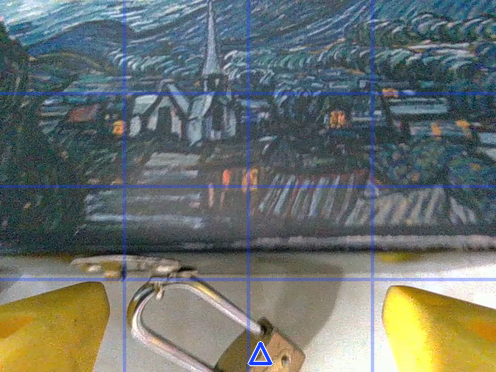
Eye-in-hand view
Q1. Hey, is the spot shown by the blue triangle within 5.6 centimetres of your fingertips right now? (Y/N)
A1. Y

